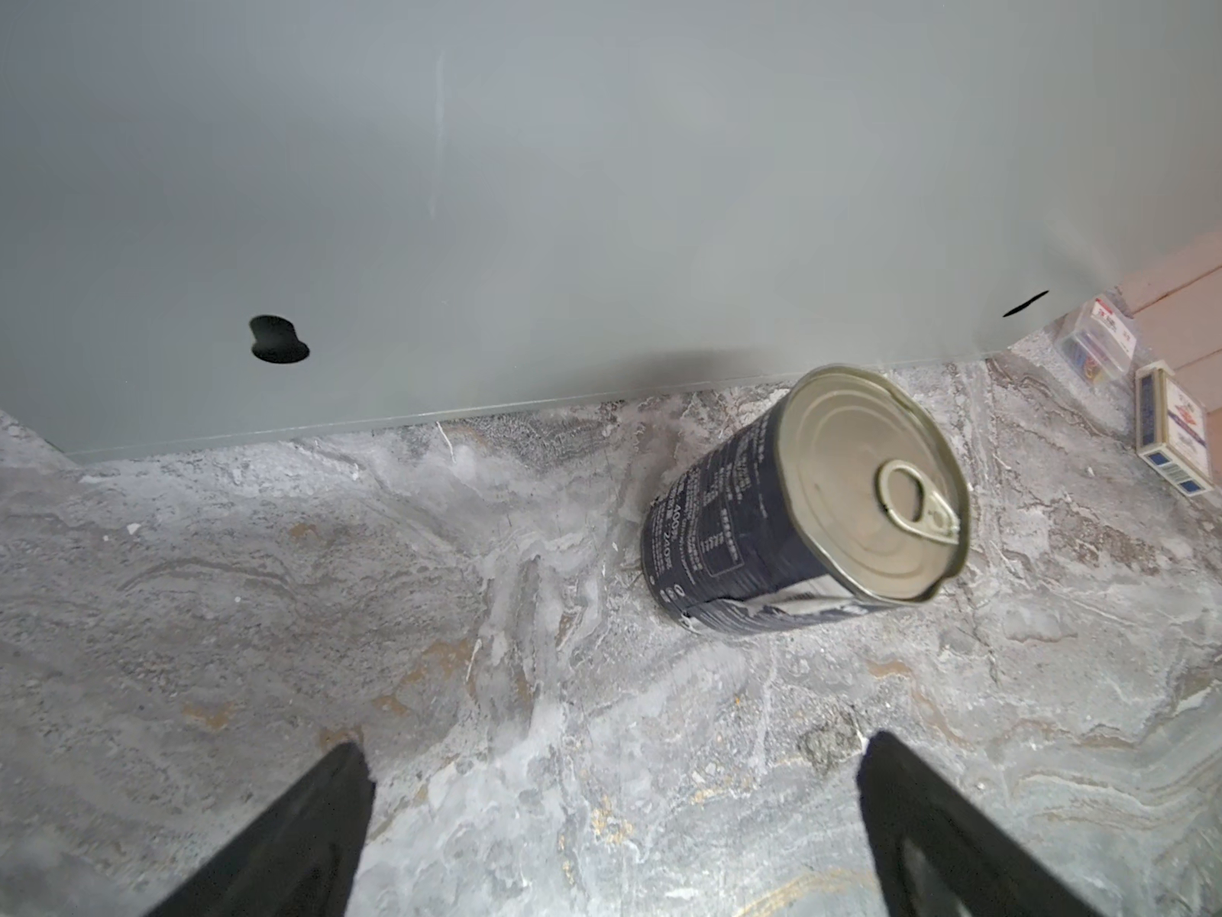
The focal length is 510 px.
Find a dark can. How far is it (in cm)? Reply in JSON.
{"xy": [813, 523], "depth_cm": 14.8}
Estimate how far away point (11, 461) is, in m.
0.173
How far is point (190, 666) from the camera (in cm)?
17.2
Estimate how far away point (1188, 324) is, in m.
0.526
